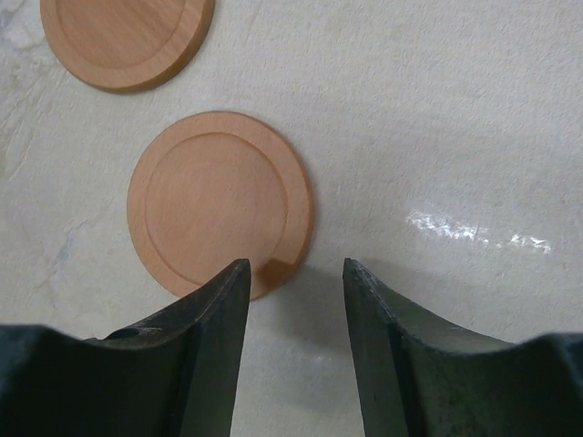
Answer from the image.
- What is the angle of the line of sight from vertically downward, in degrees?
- 12 deg.
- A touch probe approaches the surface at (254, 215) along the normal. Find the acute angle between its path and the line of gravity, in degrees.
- 0 deg.
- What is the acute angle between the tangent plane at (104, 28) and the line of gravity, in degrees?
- 89 deg.
